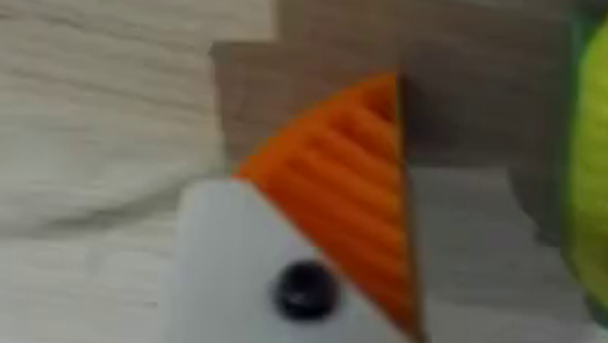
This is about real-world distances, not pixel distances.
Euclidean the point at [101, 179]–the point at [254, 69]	0.047 m.
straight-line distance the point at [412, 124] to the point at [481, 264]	0.044 m.
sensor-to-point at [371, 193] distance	0.150 m.
